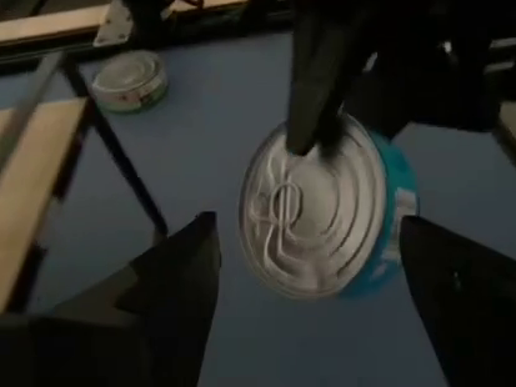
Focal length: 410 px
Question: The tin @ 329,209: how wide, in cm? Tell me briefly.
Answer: It's about 8.4 cm across.

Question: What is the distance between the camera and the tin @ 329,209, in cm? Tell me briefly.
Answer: Estimated at 17.0 cm.

